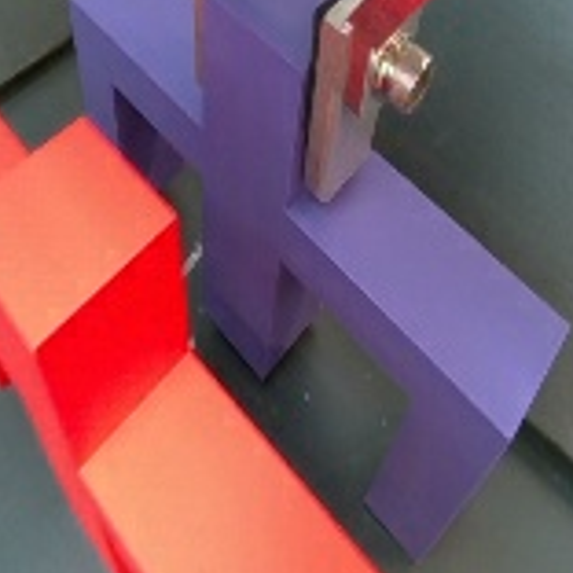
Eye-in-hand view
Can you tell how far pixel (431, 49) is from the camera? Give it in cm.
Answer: Its depth is about 20.5 centimetres.
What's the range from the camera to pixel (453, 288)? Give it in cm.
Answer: The depth is 14.5 centimetres.
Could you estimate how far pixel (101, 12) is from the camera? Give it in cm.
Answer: 17.5 centimetres.
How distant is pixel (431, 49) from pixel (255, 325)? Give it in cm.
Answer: Around 9.7 centimetres.
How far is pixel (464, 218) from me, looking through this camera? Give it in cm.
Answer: 20.0 centimetres.
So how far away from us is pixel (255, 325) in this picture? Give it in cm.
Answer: About 19.5 centimetres from the camera.
